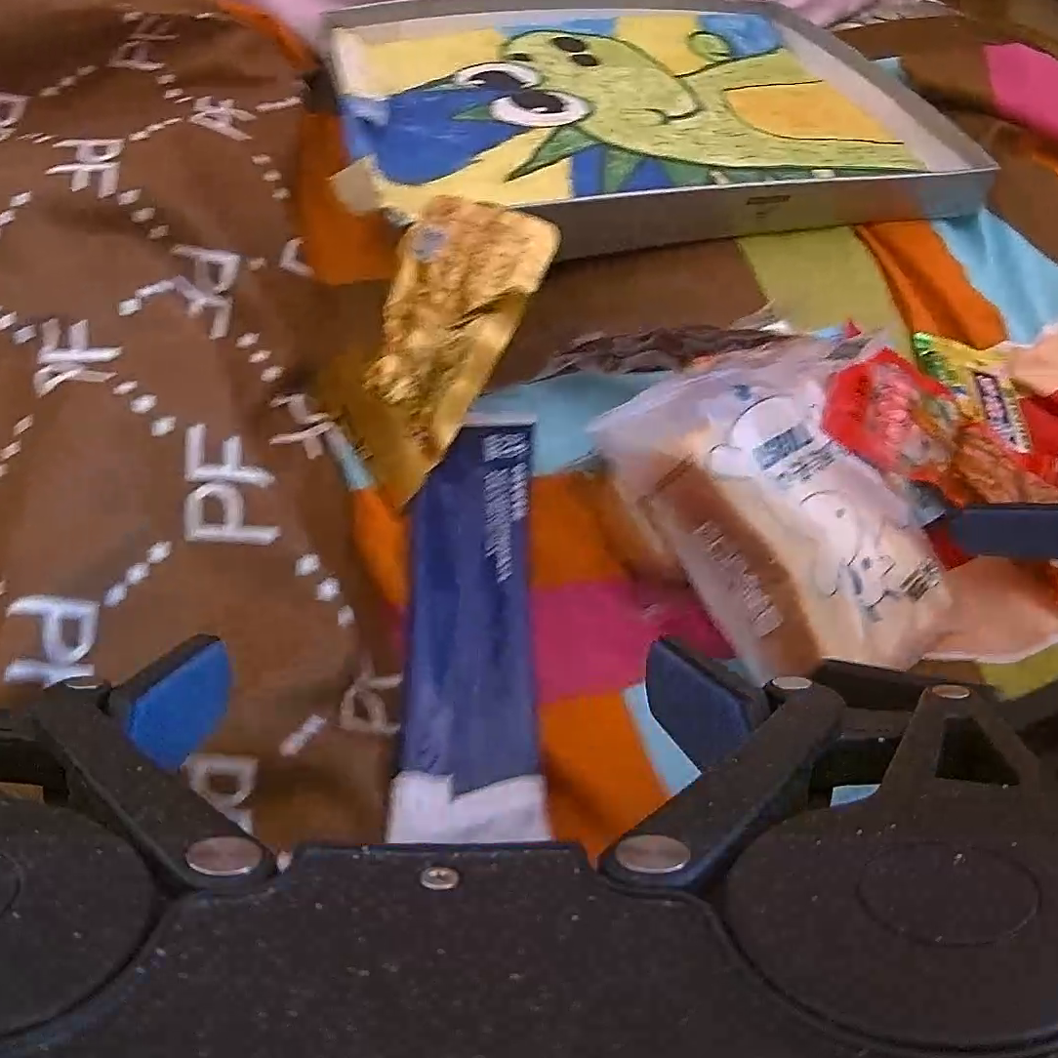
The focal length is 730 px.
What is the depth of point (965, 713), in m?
0.08
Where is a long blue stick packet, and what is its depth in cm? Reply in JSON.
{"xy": [467, 781], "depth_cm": 17.3}
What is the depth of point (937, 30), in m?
0.37
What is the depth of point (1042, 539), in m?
0.17
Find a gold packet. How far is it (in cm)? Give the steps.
Location: (471, 262)
Edge pixels: (361, 452), (503, 208)
Size in pixels = sqrt((503 - 361)^2 + (452 - 208)^2) = 282 px
Physical size ≈ 10.1 cm
Distance from the camera = focal length * physical size / size in pixels = 730 * 10.1 / 282 = 26.1 cm
